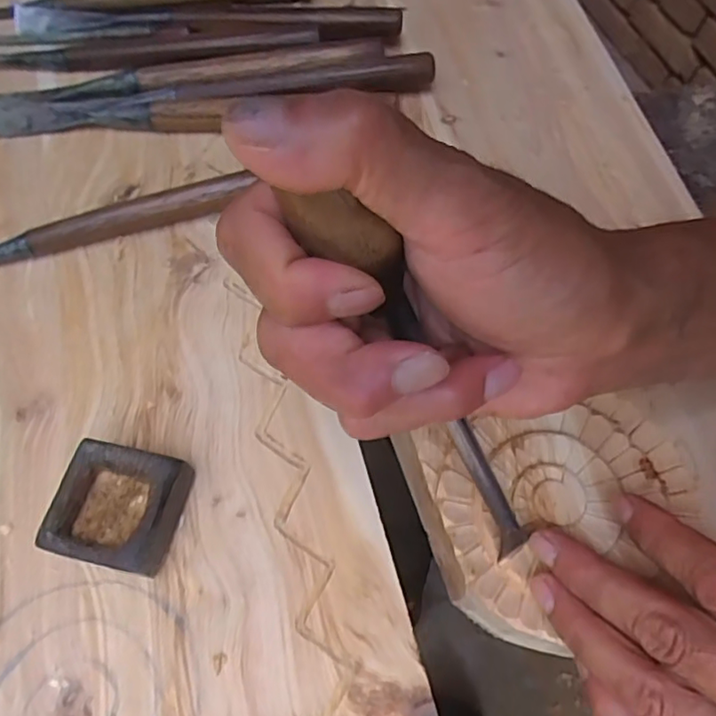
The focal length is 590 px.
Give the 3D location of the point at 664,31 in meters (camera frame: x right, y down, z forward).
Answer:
(0.657, -0.699, 1.259)

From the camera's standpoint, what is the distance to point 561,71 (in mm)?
391

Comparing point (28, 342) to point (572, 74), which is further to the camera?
point (572, 74)

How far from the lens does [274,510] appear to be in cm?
26.3

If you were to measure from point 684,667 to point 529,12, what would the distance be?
41.6cm

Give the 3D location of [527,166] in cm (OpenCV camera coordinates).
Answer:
(10.3, -11.7, 35.9)

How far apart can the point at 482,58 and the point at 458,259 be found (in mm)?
318

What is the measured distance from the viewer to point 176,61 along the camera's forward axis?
0.370 m

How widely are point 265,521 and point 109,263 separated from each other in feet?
0.548

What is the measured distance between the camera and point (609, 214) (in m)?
0.347

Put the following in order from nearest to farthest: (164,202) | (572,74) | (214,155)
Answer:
(164,202) → (214,155) → (572,74)

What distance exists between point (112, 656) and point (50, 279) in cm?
19.3

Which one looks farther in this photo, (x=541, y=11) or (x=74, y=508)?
(x=541, y=11)

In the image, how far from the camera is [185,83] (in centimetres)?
36.1

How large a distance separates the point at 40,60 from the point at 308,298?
343 mm

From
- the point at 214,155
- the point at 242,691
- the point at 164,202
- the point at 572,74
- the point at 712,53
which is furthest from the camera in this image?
the point at 712,53

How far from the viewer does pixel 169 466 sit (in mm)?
246

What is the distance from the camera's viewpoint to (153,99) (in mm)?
355

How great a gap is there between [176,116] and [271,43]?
0.080 m

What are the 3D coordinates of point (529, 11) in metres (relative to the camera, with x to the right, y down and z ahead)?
(0.123, -0.248, 0.422)

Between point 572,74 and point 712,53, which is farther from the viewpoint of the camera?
point 712,53

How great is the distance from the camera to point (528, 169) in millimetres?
359

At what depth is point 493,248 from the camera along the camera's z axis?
0.141 meters
